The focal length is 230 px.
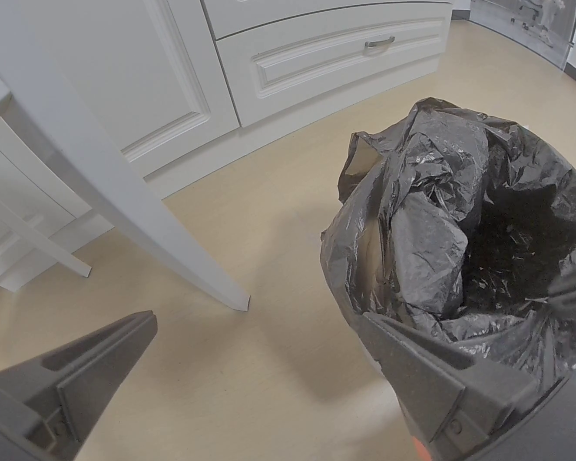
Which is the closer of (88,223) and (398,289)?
(398,289)

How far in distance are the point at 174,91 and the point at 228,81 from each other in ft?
0.317

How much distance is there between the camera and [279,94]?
1.339ft

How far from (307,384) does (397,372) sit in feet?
0.839

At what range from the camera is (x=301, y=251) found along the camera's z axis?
1.236 ft

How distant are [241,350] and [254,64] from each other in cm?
47.2

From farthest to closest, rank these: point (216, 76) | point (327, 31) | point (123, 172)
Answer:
1. point (327, 31)
2. point (216, 76)
3. point (123, 172)

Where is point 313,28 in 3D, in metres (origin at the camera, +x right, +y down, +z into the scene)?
(0.062, -0.379, 0.331)

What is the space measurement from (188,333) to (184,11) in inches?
19.29

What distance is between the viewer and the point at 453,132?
12.7cm

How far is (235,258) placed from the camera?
0.380 m

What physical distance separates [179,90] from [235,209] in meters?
0.241

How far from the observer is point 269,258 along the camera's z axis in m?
0.375

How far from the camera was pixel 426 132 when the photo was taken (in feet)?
0.411

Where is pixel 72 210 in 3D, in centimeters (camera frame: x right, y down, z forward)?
(-42.8, -2.9, 32.7)

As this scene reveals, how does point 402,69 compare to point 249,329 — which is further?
point 402,69

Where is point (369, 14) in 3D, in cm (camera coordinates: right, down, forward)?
(19.7, -46.0, 35.2)

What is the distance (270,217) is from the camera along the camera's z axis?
41.5 centimetres

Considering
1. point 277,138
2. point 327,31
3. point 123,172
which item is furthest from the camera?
point 277,138

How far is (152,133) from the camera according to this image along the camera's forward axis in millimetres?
328

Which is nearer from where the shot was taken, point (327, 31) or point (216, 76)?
point (216, 76)

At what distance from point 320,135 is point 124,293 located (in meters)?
0.548

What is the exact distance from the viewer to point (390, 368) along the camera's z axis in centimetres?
7.8
